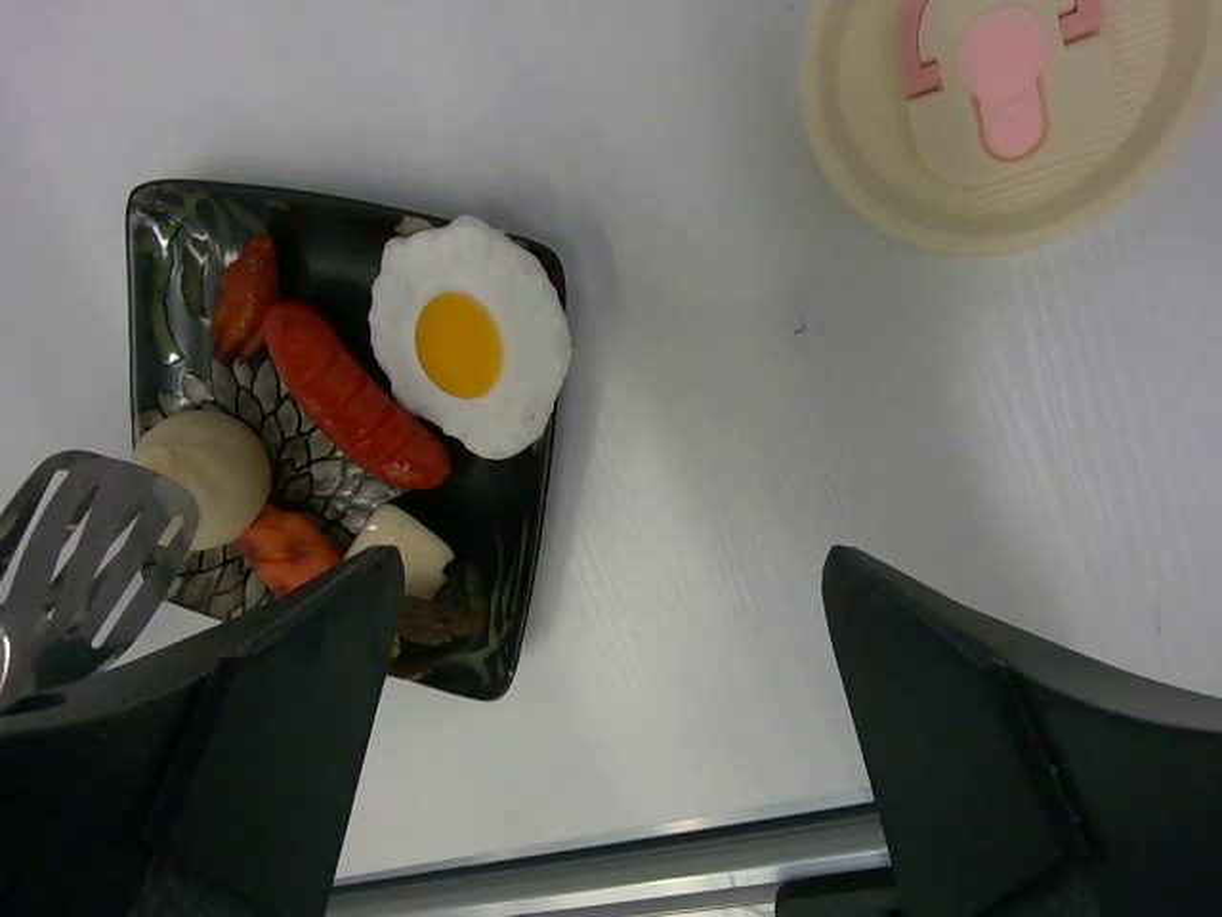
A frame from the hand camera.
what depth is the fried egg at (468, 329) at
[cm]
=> 27.0
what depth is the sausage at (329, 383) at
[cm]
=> 28.6
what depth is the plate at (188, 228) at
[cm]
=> 29.6
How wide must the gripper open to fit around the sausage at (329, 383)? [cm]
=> 2.7
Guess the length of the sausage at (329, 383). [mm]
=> 91
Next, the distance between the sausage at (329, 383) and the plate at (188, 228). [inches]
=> 3.5
